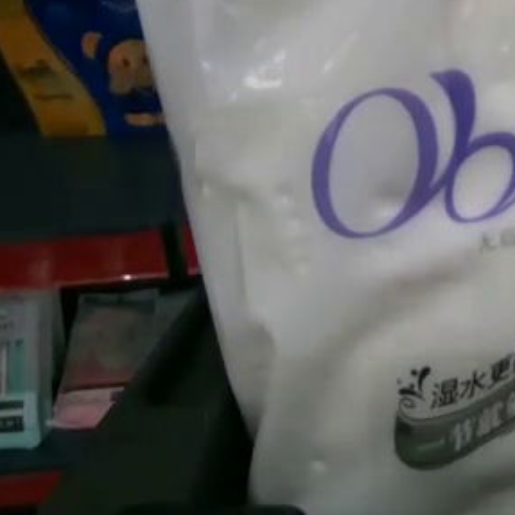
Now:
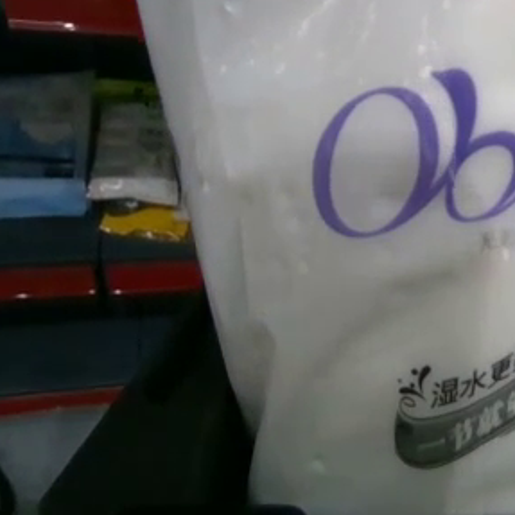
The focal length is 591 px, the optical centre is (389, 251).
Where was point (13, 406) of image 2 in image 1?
out of view
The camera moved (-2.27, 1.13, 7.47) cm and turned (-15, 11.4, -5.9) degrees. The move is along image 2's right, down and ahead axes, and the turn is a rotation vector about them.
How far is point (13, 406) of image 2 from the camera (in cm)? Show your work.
Match in image 1: out of view, so can't triangulate
Depth by eye ≈ 95.4 cm
